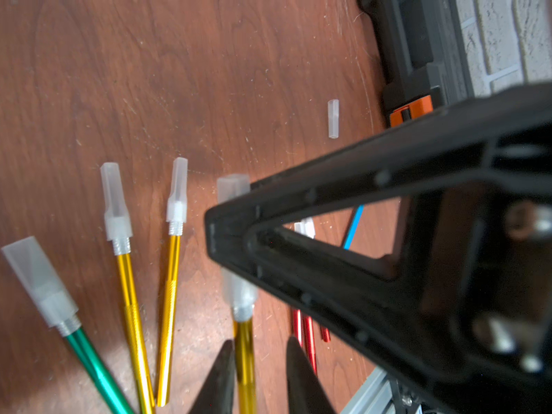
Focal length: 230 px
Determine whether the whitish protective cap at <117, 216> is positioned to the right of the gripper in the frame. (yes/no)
No.
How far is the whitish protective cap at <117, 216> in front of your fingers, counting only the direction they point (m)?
0.052
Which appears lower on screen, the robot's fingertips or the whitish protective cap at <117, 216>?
The robot's fingertips.
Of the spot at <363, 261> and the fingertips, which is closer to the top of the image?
The spot at <363, 261>.
